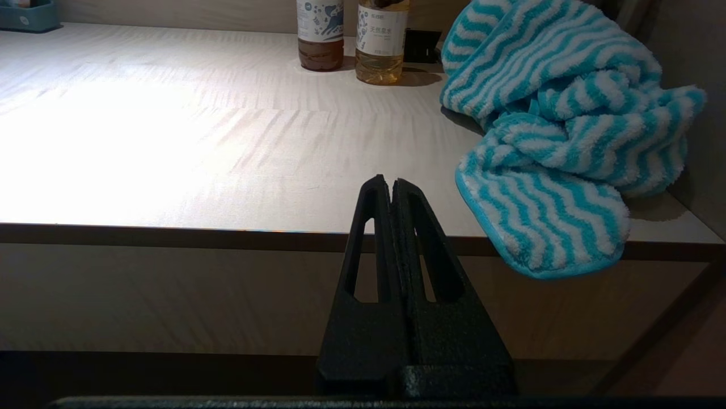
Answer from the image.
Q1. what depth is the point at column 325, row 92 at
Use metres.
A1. Roughly 0.463 m

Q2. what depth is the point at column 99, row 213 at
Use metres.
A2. Roughly 0.265 m

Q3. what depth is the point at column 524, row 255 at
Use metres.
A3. Roughly 0.263 m

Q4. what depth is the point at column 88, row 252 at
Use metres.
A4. Roughly 0.267 m

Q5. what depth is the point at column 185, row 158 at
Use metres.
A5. Roughly 0.328 m

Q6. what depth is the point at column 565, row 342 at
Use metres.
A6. Roughly 0.356 m

